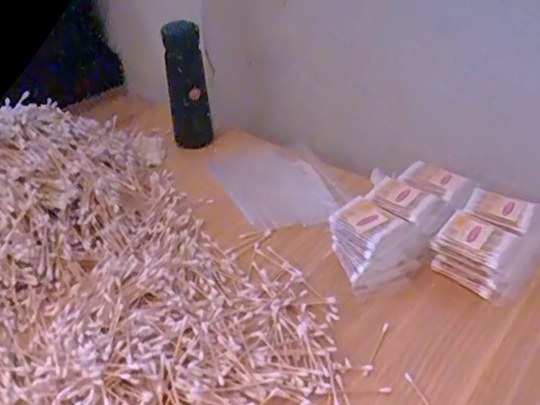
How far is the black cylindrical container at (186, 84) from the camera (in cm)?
81.2
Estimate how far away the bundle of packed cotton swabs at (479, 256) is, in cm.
57.4
